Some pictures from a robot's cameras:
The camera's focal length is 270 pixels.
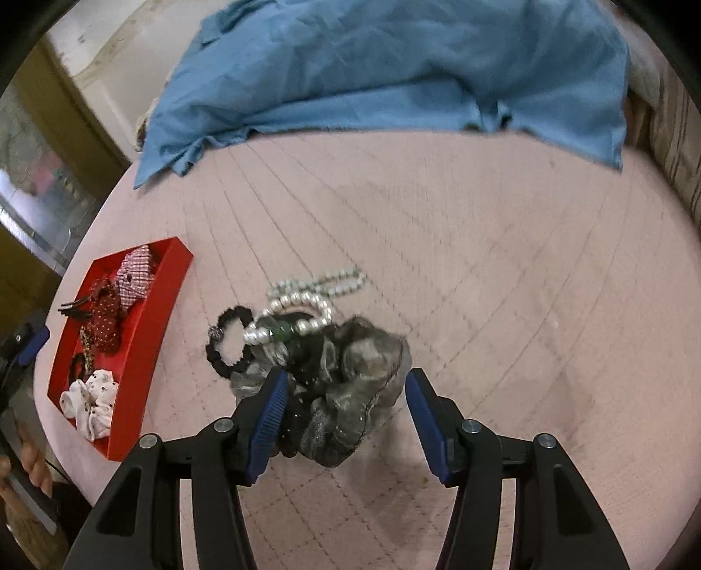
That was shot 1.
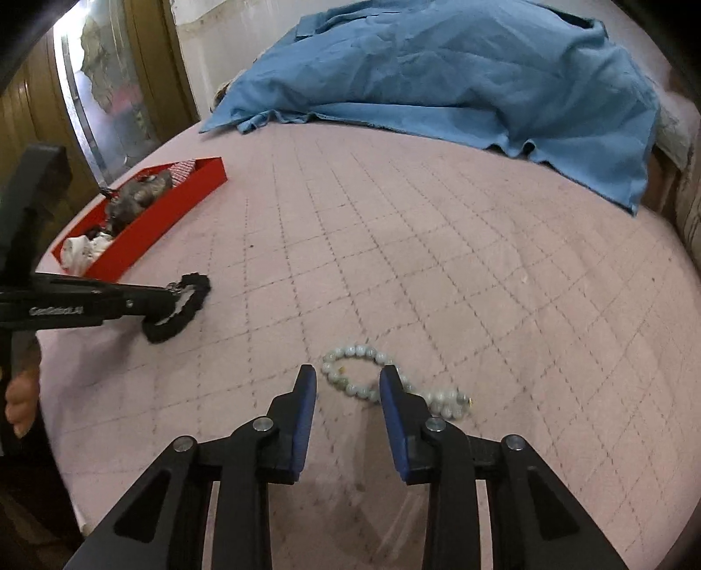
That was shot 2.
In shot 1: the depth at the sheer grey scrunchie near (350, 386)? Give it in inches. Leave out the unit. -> 5.1
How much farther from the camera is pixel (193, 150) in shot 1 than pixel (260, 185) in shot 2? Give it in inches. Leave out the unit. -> 4.3
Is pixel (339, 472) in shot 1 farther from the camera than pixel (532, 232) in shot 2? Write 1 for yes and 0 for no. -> 0
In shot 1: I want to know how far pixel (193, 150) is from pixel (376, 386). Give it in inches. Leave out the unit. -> 20.4
